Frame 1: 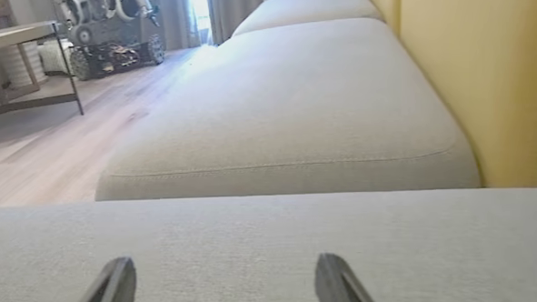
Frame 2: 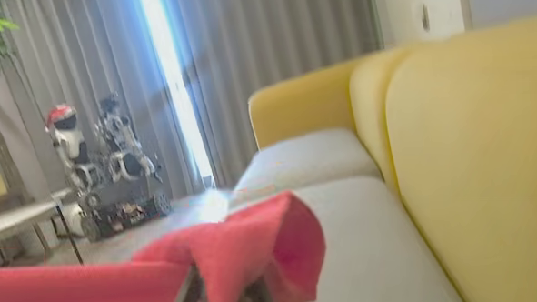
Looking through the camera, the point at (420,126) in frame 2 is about 0.923 m away.
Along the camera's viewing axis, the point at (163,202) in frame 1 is 0.484 m out.
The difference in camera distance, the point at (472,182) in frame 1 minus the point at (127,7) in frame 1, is -2.822 m.
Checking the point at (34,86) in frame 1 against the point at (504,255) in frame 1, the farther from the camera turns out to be the point at (34,86) in frame 1.
